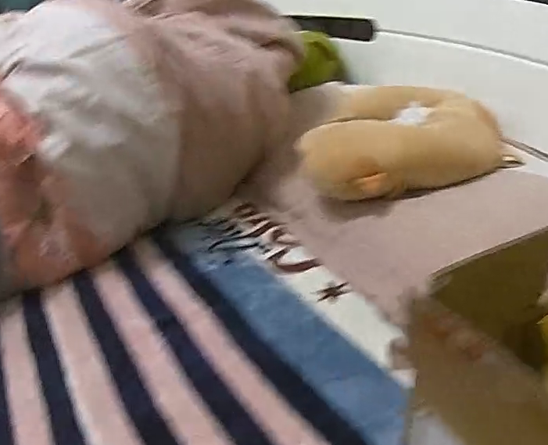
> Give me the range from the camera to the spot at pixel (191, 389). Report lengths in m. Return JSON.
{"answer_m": 0.409}
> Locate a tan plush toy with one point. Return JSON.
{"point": [400, 148]}
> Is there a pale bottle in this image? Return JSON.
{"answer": false}
